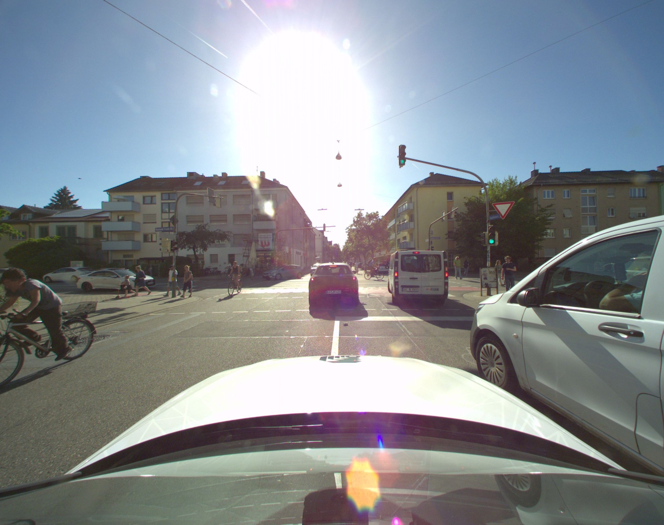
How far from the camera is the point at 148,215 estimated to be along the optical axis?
36.2m

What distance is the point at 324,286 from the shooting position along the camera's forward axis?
850 centimetres

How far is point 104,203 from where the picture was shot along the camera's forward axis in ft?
114

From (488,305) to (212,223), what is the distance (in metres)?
38.8

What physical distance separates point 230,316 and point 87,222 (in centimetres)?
4457

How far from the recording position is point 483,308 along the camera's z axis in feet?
10.3

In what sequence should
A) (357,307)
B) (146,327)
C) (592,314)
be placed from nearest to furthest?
1. (592,314)
2. (146,327)
3. (357,307)

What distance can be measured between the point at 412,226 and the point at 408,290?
2893cm

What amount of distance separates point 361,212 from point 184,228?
28.3m

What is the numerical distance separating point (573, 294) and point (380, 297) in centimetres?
848

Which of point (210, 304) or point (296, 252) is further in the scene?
point (296, 252)

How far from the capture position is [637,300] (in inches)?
62.2

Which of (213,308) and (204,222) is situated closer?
(213,308)

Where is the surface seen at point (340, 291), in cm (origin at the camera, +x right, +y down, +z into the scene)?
(12, 100, 833)

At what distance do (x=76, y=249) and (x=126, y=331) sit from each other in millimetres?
38950

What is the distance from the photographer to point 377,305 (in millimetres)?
8754

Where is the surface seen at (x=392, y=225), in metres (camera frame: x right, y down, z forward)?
(11.92, -7.35, 52.85)

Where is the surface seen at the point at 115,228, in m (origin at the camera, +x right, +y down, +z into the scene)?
(-30.88, -4.42, 34.68)

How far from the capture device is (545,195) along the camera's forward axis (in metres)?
35.0

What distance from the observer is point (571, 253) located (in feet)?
7.01

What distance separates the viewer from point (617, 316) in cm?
167

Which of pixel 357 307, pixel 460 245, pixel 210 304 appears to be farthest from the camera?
pixel 460 245
